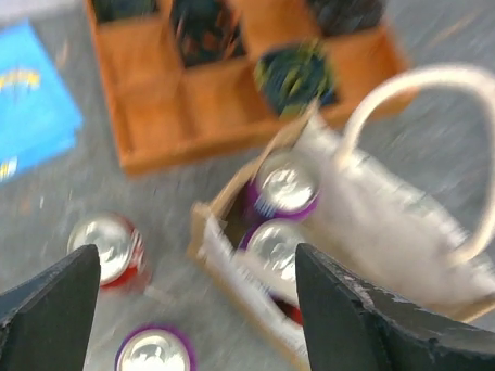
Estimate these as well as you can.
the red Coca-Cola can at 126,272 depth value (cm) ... 34.5
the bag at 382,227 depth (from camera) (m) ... 0.384
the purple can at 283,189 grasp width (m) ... 0.060
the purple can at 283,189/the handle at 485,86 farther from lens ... purple can
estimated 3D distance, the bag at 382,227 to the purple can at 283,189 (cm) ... 10.2
